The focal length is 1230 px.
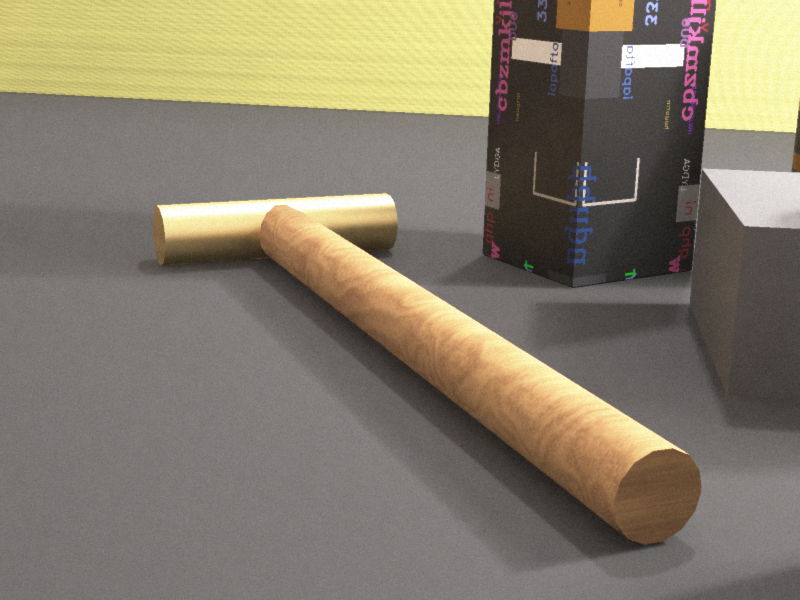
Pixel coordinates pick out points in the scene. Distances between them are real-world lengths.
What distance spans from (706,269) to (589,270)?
0.242 ft

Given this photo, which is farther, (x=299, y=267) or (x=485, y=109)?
(x=485, y=109)

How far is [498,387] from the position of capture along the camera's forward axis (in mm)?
349

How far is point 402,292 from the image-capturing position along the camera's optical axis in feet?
1.397

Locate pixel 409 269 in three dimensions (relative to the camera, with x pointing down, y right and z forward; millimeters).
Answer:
(-14, 4, 558)

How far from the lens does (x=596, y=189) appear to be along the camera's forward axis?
0.526 metres

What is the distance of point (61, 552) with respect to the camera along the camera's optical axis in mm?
289

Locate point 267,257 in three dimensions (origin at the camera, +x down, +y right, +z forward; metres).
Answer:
(-0.020, -0.061, 0.569)

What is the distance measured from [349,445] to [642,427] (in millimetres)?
90

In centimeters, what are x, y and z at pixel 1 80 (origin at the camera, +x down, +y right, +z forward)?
(-21.2, -38.4, 119.0)

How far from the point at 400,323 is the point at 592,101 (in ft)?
0.519

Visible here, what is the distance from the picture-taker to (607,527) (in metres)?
0.310

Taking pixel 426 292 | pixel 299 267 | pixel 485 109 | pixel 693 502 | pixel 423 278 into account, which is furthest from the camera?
pixel 485 109

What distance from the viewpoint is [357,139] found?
945 millimetres

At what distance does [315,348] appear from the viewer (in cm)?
44.3

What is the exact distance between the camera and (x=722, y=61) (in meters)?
1.047

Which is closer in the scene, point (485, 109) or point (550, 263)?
point (550, 263)

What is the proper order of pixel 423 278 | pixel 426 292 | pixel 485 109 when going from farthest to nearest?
pixel 485 109, pixel 423 278, pixel 426 292

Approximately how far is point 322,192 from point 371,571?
46.7 cm

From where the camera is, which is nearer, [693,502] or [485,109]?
[693,502]

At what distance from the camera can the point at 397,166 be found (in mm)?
829

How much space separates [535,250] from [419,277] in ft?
0.177

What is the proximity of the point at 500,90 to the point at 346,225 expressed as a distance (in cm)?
9.4
